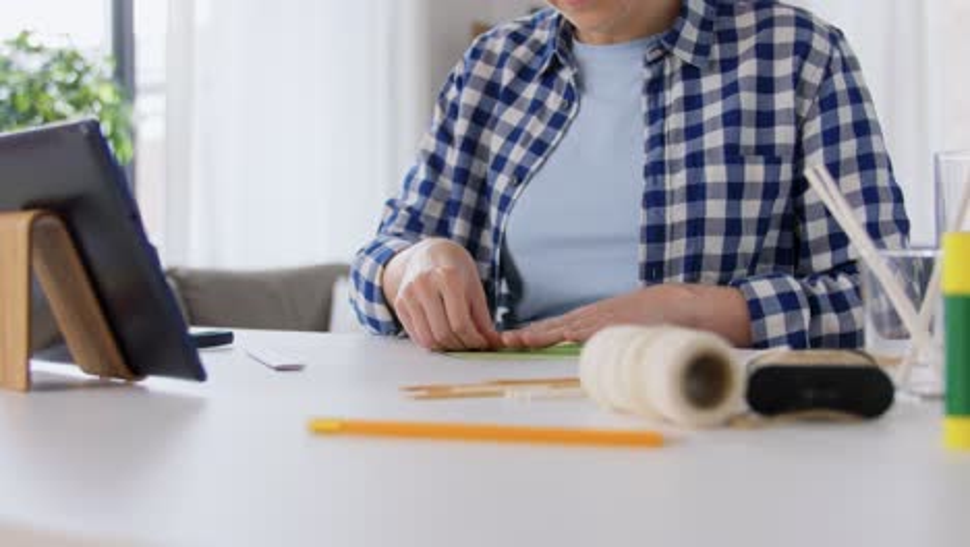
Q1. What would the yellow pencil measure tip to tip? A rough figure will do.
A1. Approx. 7 inches

